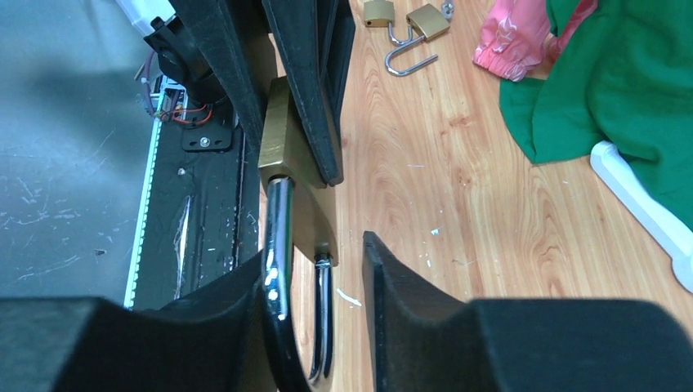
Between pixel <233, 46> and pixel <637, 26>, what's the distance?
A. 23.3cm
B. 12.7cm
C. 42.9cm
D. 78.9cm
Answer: C. 42.9cm
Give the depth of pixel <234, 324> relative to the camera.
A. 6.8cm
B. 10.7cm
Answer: A. 6.8cm
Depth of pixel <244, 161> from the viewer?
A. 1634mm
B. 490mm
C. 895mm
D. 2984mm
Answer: B. 490mm
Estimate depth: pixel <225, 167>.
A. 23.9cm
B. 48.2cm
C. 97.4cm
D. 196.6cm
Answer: B. 48.2cm
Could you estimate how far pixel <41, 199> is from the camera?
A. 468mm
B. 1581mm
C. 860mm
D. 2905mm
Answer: A. 468mm
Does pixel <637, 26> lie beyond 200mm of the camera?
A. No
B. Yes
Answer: B. Yes
